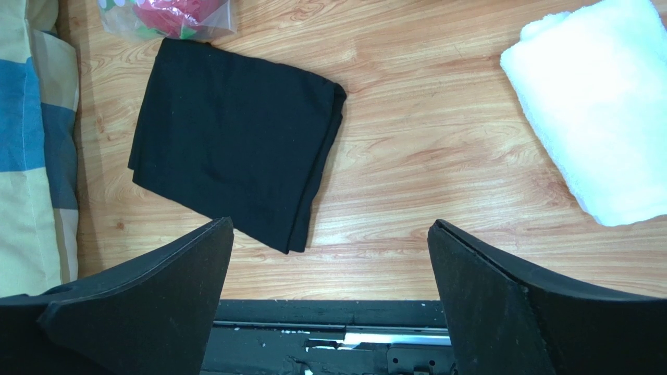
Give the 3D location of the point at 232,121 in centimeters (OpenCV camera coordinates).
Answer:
(-12.7, -8.5, 44.1)

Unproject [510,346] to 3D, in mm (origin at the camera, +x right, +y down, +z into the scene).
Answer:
(44, 39, 80)

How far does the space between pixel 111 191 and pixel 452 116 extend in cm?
52.0

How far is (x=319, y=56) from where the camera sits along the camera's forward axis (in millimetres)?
413

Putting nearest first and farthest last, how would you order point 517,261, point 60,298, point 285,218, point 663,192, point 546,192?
point 60,298 → point 517,261 → point 663,192 → point 546,192 → point 285,218

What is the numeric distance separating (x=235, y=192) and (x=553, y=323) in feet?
1.35

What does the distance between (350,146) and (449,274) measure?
11.46 inches

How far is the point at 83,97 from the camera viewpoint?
553 millimetres

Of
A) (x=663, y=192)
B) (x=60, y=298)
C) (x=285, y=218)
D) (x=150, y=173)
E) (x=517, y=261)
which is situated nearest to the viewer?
(x=60, y=298)

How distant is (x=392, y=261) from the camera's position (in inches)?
15.28

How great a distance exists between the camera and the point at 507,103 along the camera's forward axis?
0.34 m

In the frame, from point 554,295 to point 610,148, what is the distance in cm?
28.2

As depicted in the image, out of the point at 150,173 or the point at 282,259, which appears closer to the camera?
the point at 282,259

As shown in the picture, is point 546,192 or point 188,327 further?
point 546,192

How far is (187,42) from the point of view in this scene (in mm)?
459

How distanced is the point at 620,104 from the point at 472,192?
14.2 centimetres

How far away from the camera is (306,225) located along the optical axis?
40.8cm

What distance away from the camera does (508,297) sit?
8.1 centimetres

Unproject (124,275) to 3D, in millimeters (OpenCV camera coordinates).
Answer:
(-53, 23, 86)

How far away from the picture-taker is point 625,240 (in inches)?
12.37

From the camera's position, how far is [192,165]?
1.516 feet

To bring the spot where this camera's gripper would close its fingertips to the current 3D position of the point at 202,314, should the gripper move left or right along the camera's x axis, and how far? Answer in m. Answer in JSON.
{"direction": "left", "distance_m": 0.043}

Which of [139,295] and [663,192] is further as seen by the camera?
[663,192]

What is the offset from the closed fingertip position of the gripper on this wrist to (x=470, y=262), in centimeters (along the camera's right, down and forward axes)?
(4.4, 0.6, -4.7)

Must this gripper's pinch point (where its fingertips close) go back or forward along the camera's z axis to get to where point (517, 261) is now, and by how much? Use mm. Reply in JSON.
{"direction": "back", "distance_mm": 56}

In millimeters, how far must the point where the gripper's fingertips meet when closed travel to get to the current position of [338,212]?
260

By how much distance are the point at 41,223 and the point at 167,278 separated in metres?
0.52
